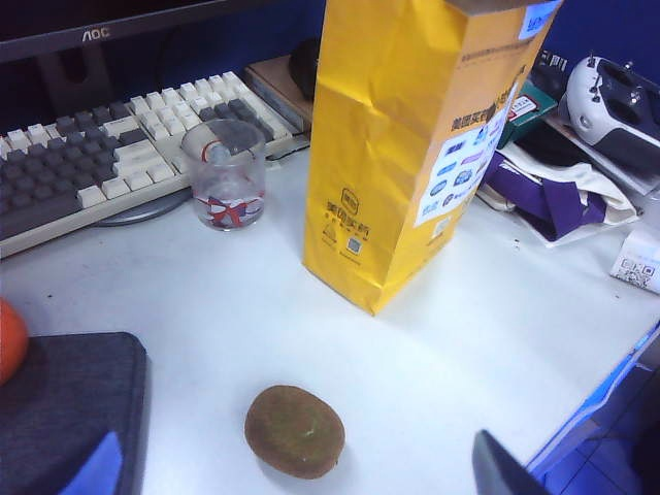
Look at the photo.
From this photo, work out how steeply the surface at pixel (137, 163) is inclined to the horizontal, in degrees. 11
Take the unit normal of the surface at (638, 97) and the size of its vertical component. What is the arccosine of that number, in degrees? 13
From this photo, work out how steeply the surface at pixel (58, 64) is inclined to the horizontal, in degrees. 85
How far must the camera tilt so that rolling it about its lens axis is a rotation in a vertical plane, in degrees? 47
